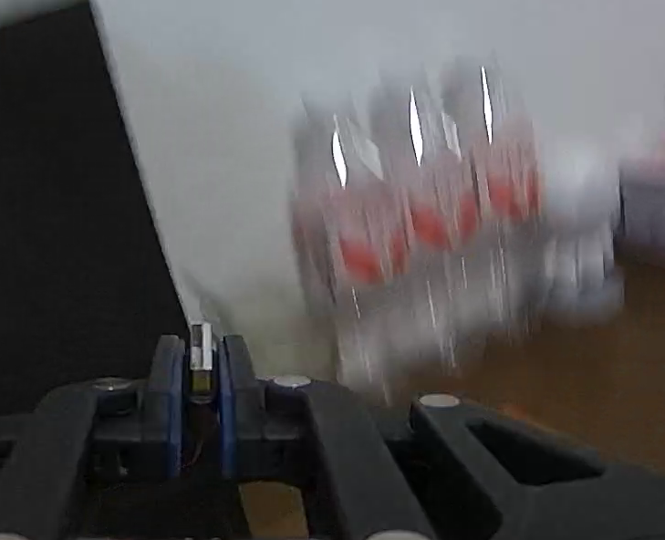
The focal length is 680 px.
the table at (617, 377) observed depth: 0.45 m.
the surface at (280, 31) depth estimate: 0.44 m.
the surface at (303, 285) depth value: 0.47 m.
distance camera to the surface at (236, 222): 0.47 m.
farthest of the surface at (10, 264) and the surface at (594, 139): The surface at (594, 139).
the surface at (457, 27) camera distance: 0.51 m.
